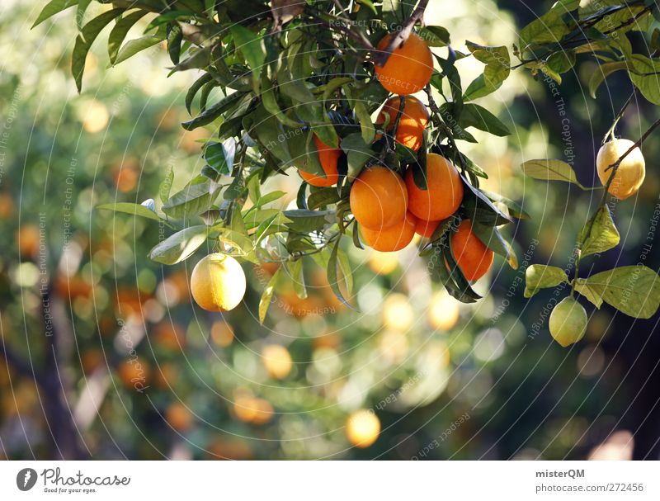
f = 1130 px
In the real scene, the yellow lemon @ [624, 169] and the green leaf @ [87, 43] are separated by 0.69 metres, point to point.
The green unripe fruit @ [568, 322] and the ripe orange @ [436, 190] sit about 0.24 metres from each other.
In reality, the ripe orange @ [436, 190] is 0.07 metres wide.
